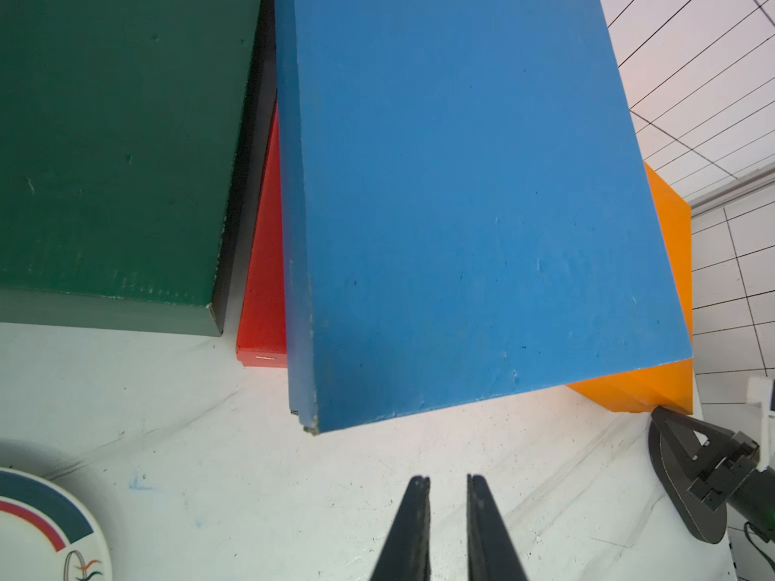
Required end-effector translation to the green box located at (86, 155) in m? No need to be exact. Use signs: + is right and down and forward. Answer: -0.20, -0.07, +0.14
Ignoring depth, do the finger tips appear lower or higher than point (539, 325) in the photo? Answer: lower
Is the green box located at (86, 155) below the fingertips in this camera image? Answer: no
